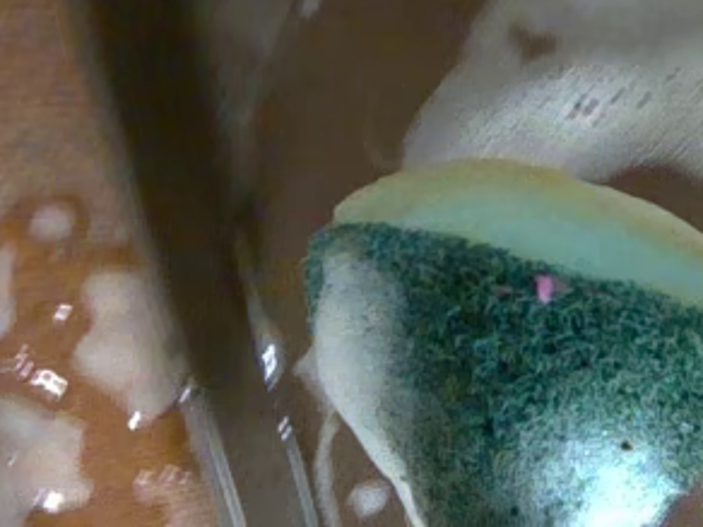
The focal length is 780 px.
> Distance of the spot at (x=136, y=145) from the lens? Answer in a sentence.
That's 14.9cm.
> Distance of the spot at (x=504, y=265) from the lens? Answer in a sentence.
That's 7.5cm.
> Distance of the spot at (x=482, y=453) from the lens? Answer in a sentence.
That's 7.5cm.
